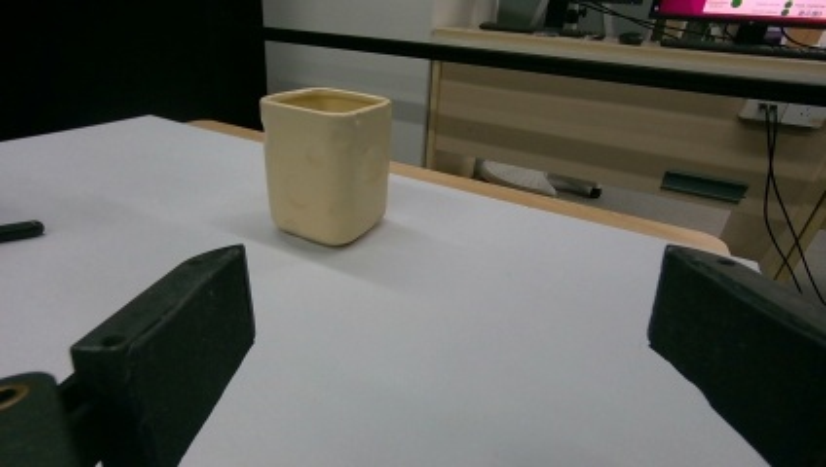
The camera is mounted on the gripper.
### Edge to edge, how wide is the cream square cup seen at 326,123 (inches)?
Roughly 3.8 in

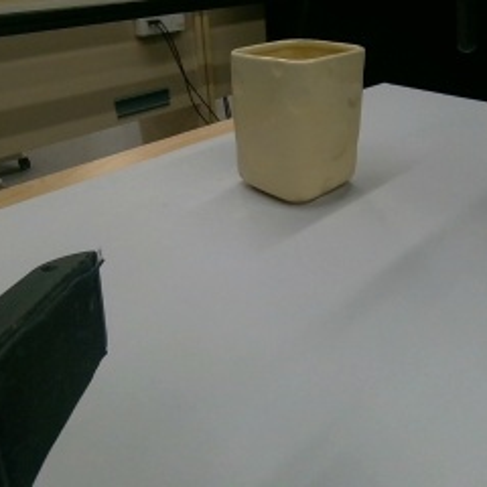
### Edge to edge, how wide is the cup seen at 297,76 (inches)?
Roughly 3.9 in

